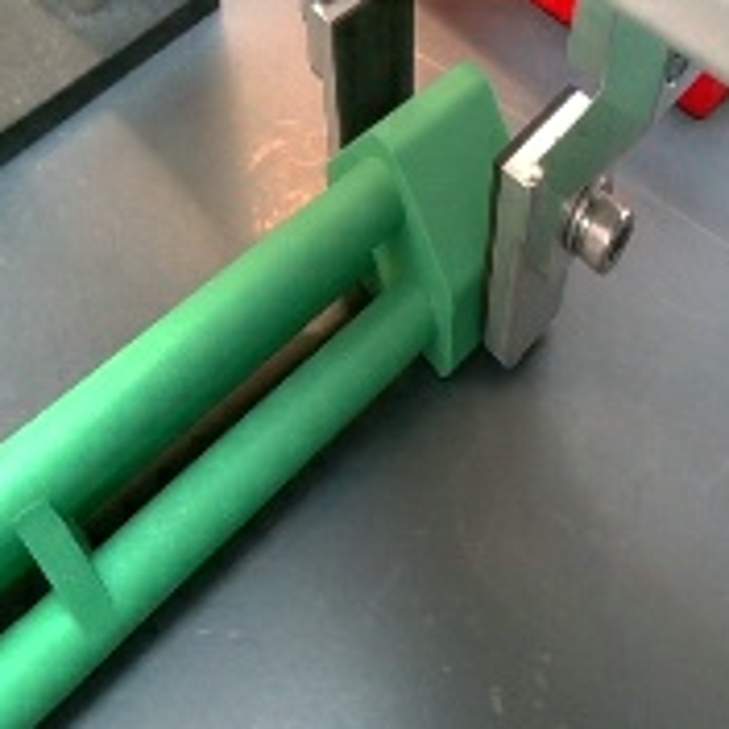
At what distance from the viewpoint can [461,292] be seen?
0.131m

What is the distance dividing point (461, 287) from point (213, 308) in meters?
0.049

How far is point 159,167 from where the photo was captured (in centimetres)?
17.6

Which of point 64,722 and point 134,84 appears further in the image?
point 134,84

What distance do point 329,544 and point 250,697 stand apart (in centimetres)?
2.4

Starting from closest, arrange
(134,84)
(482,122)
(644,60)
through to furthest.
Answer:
1. (644,60)
2. (482,122)
3. (134,84)

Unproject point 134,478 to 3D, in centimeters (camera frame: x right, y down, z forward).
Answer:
(-4.5, 1.7, 13.1)

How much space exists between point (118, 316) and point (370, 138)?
6.7 cm

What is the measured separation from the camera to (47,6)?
20.3 cm

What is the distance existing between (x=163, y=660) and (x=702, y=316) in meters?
0.126

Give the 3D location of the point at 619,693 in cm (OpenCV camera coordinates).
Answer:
(4.4, 4.2, 10.7)

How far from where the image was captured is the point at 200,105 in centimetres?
18.8

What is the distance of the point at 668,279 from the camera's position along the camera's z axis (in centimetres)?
15.0

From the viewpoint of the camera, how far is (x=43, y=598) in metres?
0.113

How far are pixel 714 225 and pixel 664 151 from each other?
0.077 ft

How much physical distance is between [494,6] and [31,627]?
18.4cm

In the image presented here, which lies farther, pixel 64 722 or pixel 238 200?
pixel 238 200

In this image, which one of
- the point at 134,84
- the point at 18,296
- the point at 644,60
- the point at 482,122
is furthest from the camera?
the point at 134,84

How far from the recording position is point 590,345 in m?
0.142

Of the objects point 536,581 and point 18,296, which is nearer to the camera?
point 536,581

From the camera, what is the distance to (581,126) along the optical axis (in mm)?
112

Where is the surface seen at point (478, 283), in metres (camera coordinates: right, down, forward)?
(0.024, -0.013, 0.133)

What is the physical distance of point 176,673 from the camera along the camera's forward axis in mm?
113
